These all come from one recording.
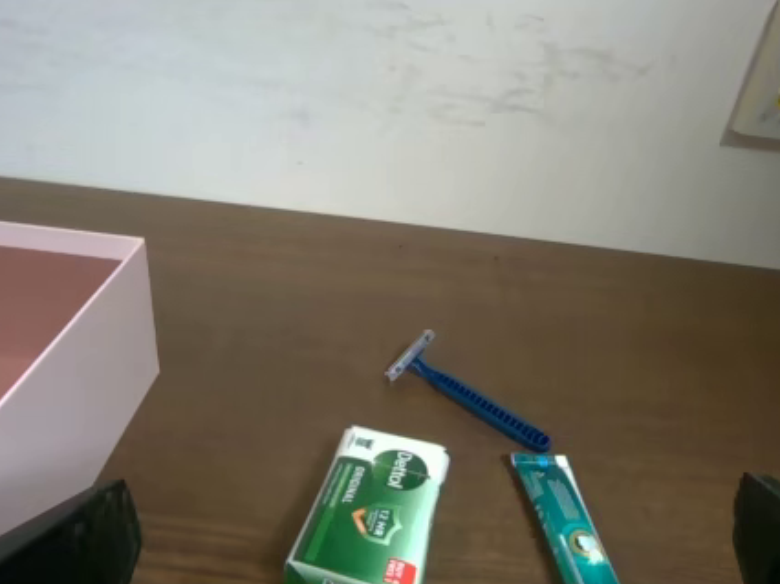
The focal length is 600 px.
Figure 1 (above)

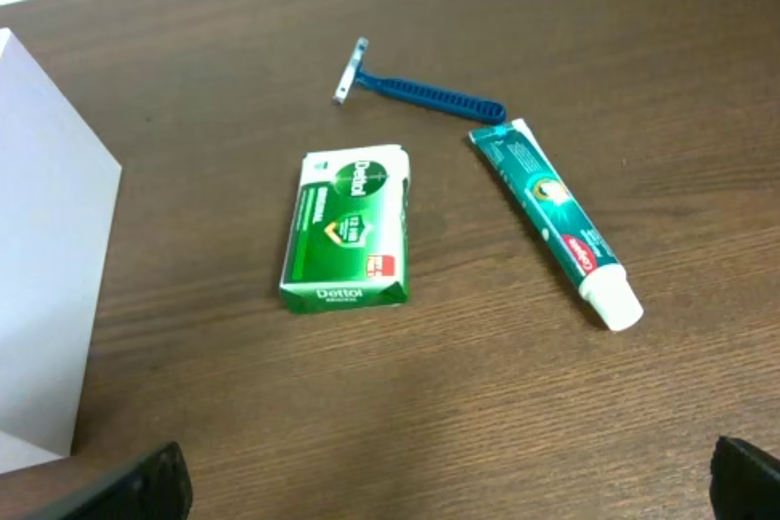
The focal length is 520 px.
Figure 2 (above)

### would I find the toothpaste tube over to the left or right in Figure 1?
right

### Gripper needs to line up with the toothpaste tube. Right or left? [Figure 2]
right

